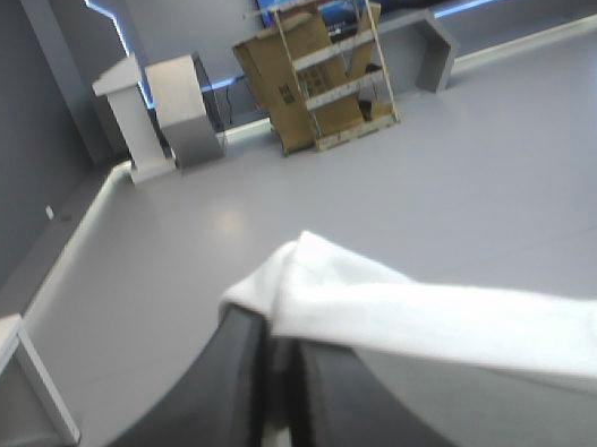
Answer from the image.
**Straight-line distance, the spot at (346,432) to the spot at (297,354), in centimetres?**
2.5

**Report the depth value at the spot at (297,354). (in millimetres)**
95

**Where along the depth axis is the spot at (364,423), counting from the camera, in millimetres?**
73

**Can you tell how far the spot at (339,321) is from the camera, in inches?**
4.1

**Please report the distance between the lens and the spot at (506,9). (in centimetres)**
471.0

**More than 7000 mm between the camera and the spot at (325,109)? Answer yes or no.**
No.

